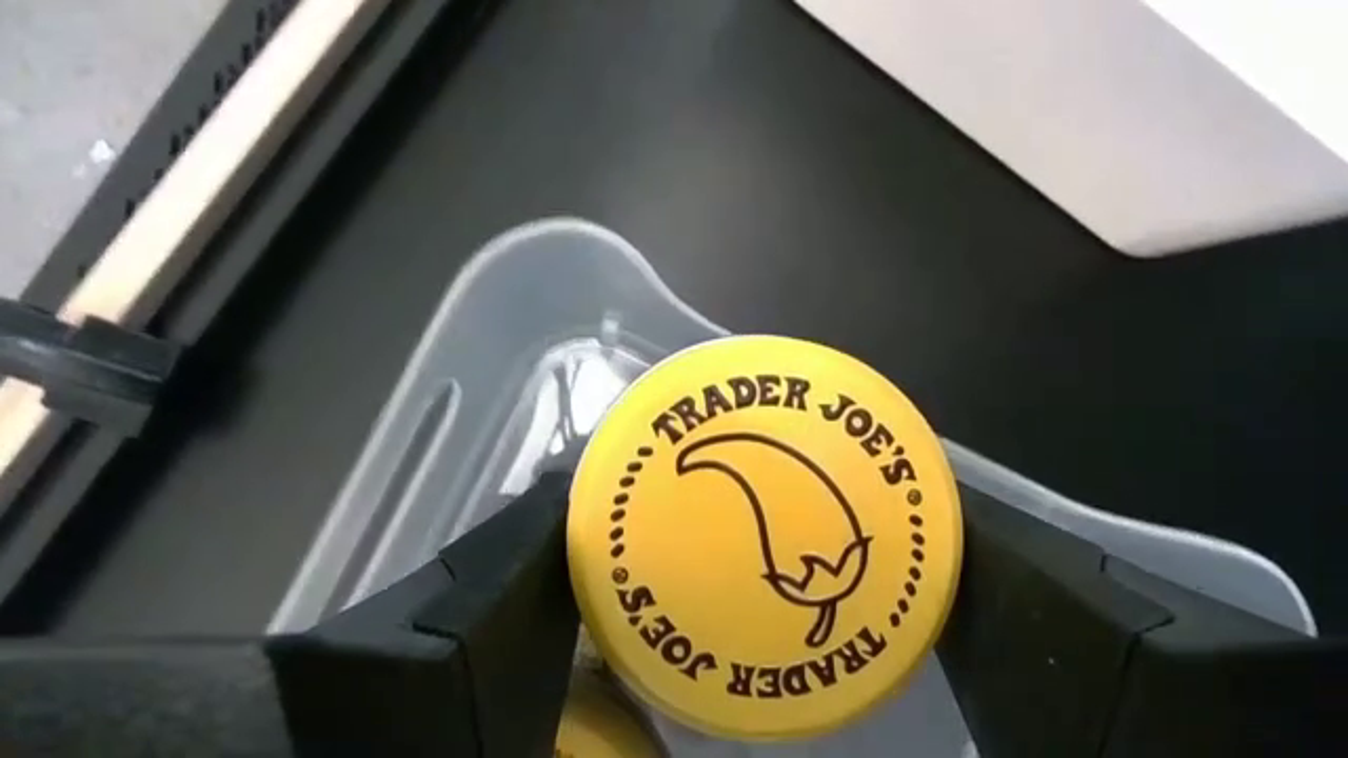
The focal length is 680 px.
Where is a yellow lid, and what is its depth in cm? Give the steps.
Location: (765, 519)
Endpoints: (567, 537), (961, 537)
Size in pixels = 961 - 567 = 394 px
Physical size ~ 4.8 cm
Distance from the camera = focal length * physical size / size in pixels = 680 * 4.8 / 394 = 8.3 cm
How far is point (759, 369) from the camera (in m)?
0.08
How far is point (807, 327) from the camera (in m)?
0.23
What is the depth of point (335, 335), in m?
0.21
